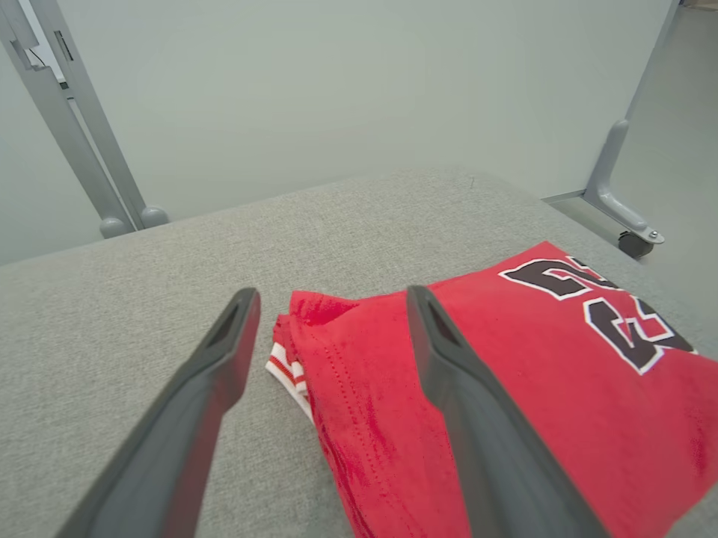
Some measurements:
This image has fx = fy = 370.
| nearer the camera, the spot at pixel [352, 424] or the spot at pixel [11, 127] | spot at pixel [352, 424] |
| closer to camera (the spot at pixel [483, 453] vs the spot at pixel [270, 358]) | spot at pixel [483, 453] |
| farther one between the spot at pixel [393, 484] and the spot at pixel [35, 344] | spot at pixel [35, 344] |
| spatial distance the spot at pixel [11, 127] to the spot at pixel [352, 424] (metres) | 0.603 |
